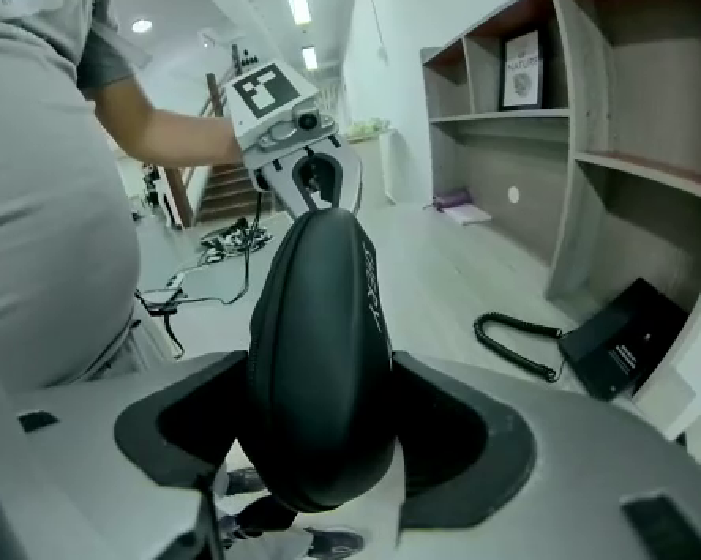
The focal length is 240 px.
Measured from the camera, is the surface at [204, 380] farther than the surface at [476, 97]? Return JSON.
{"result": false}
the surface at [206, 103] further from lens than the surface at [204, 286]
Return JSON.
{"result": true}
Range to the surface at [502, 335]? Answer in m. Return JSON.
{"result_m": 0.38}
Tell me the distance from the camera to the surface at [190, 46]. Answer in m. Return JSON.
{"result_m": 2.25}
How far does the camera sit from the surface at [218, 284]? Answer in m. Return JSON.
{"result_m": 1.48}
